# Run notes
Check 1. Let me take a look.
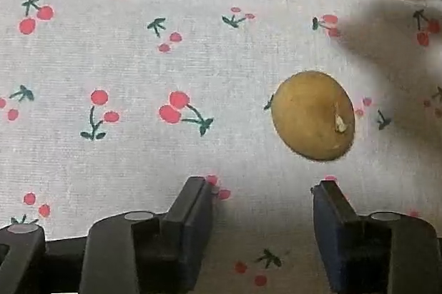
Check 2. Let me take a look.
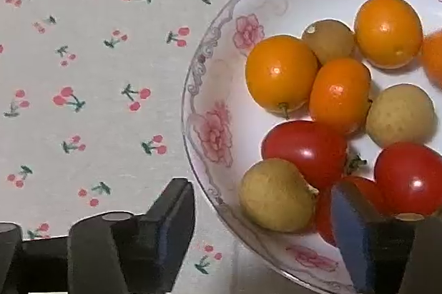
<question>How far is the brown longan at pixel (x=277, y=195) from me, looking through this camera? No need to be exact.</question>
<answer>189mm.</answer>
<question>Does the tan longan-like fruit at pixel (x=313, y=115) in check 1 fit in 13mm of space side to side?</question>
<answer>nope</answer>
